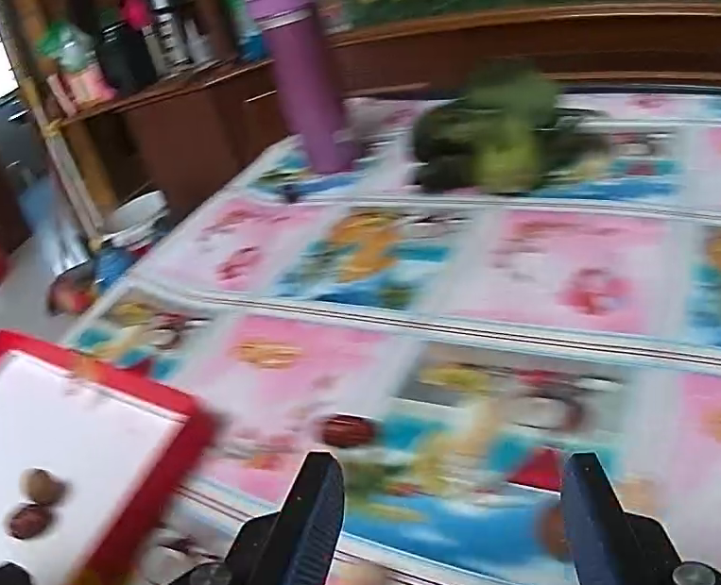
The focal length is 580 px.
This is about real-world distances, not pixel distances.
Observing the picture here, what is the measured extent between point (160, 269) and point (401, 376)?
0.282 m

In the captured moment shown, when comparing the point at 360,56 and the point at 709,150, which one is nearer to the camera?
the point at 709,150

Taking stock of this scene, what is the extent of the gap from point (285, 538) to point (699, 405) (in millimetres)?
228

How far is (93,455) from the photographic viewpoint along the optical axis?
32.9 cm

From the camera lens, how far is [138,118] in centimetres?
166.6

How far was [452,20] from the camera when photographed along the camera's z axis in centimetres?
121.5

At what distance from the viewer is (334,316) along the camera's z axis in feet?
1.248

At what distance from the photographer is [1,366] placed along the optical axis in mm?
430

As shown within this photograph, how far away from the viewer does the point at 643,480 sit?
0.217 metres

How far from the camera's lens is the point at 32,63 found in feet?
6.052

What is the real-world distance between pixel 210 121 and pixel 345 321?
4.344 feet

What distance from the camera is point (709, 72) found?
993 mm

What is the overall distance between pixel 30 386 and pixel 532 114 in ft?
1.453

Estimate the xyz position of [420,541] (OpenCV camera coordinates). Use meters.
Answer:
(0.023, 0.106, 0.232)

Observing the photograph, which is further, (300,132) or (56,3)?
(56,3)

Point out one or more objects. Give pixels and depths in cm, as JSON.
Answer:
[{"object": "red date", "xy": [349, 431], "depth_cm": 28.2}, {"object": "red-rimmed white tray", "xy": [146, 400], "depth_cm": 34.5}]

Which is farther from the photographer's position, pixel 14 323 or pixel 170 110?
pixel 14 323

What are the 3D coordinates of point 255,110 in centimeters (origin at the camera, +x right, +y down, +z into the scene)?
(-29.8, -49.6, 153.5)
